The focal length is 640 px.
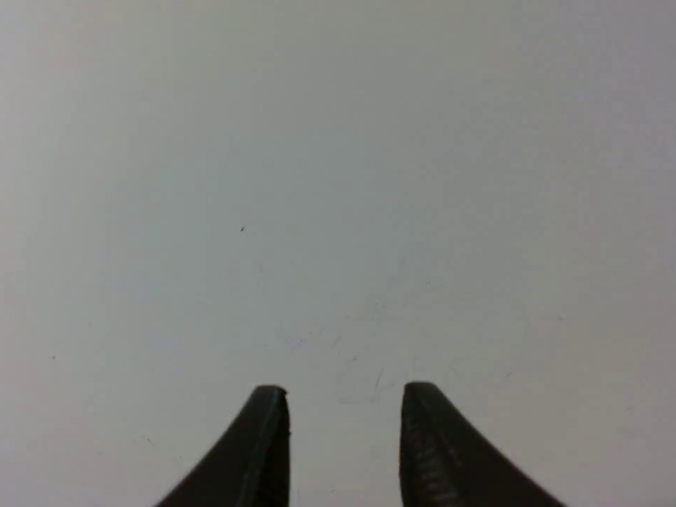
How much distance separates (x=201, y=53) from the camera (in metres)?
0.426

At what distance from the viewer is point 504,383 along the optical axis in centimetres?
55.7

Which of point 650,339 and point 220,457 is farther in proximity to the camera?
point 650,339

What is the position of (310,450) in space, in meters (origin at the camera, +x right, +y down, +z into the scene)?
(-0.025, 0.181, 0.585)

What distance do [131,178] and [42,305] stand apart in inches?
5.41

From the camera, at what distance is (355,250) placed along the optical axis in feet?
1.608

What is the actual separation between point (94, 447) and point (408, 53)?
0.427m

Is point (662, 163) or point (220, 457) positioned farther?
point (662, 163)

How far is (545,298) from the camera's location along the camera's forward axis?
52.0 cm

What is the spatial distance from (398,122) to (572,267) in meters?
0.184

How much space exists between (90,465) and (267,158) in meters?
0.335

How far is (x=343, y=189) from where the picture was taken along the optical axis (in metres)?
0.469

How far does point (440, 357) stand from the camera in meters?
0.540

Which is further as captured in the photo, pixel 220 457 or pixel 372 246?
pixel 372 246

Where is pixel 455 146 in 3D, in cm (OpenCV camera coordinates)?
(8.4, -7.6, 46.0)

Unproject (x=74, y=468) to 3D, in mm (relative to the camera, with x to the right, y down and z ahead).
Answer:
(-240, 196, 576)

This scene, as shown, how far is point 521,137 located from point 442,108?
6.3 cm

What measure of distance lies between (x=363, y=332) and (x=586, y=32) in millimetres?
268

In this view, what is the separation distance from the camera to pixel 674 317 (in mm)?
519

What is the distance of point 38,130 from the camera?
1.484 ft

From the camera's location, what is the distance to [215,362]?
1.706 ft
